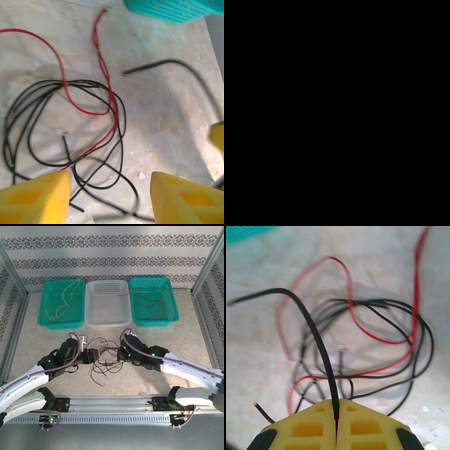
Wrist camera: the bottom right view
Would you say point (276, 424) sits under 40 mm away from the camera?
No.
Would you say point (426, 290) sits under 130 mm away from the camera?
No.
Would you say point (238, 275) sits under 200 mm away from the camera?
No.
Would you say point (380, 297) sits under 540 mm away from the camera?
Yes.
